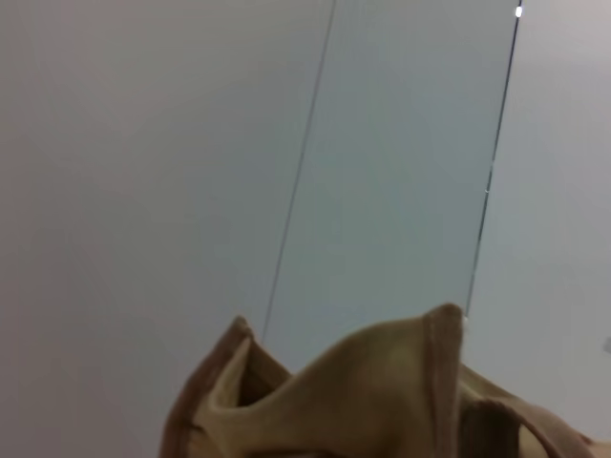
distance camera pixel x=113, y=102 About 44.3 cm.
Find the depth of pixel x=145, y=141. About 46.3 cm.
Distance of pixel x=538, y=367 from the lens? About 85.4 cm.
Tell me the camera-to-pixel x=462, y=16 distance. About 77.3 cm.
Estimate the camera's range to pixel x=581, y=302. About 83.5 cm.
